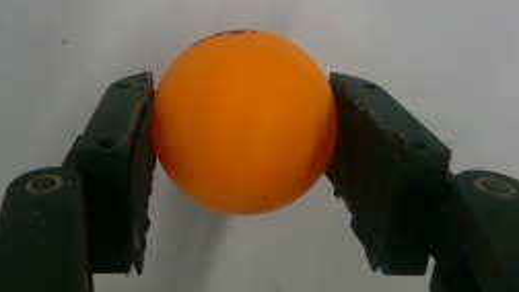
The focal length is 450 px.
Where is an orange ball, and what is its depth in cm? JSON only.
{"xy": [246, 116], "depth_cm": 7.8}
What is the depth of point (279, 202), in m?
0.08
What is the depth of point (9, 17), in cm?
15.0
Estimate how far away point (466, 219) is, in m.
0.06
